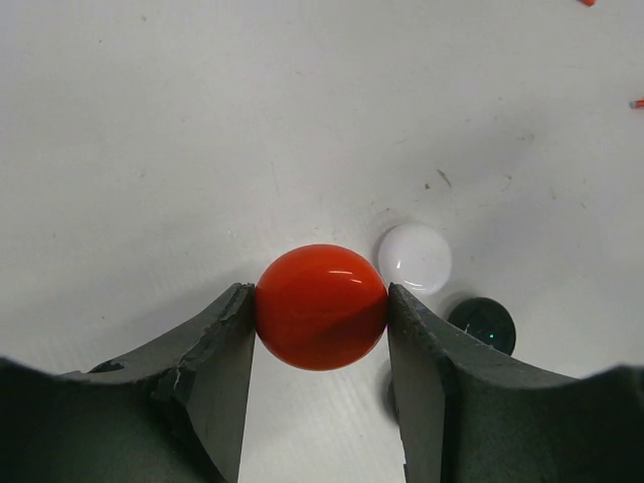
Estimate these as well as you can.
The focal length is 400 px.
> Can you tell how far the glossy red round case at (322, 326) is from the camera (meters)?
Relative to the camera, the glossy red round case at (322, 326) sits at a depth of 0.130 meters.
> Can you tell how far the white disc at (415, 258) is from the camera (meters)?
Relative to the camera, the white disc at (415, 258) sits at a depth of 0.250 meters.
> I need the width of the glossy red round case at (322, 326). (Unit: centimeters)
The estimated width of the glossy red round case at (322, 326) is 4.4 centimeters.
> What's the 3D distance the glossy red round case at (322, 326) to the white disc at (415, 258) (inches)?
The estimated distance from the white disc at (415, 258) to the glossy red round case at (322, 326) is 5.3 inches.
